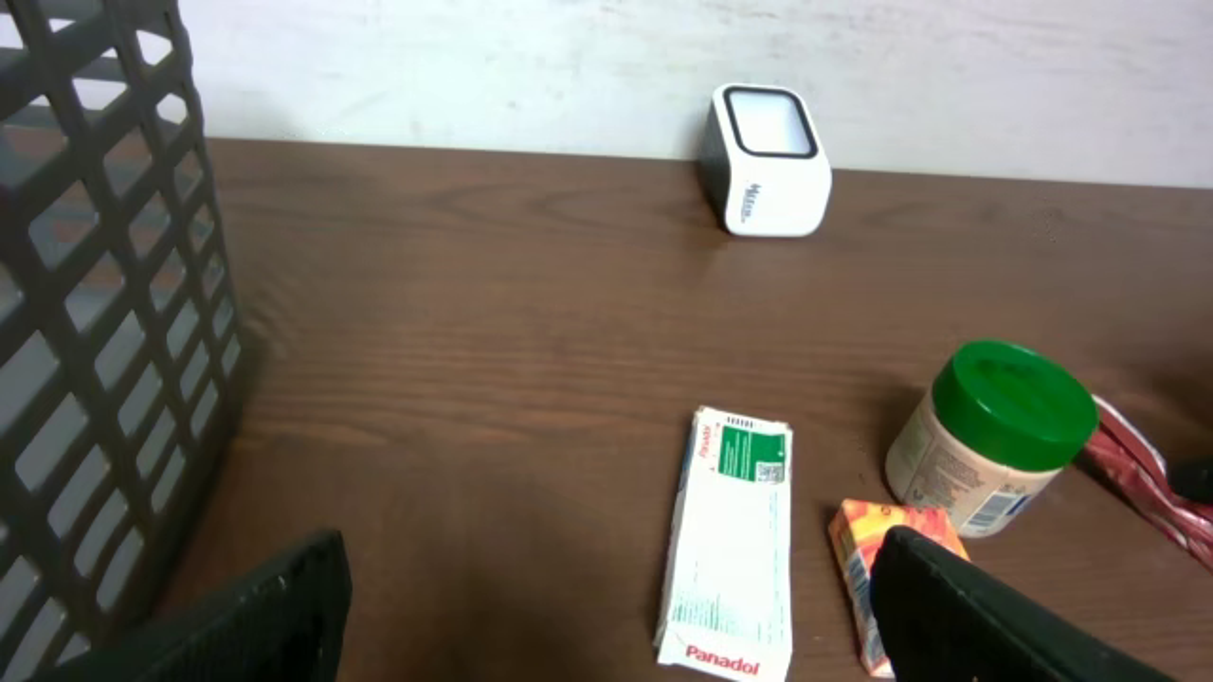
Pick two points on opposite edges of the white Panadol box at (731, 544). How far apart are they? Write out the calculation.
Physical size ≈ 5.3 cm
Edges: (671, 537), (788, 552)
Apparent size = √((788 − 671)² + (552 − 537)²) = 118 px
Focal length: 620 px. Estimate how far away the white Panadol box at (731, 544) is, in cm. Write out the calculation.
Distance = focal length × physical size ÷ apparent size = 620 × 5.3 ÷ 118 = 27.8 cm
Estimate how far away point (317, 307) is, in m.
0.399
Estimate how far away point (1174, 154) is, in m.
0.692
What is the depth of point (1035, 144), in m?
0.665
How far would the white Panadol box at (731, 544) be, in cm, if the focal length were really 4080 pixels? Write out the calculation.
Distance = focal length × physical size ÷ apparent size = 4080 × 5.3 ÷ 118 = 183.3 cm
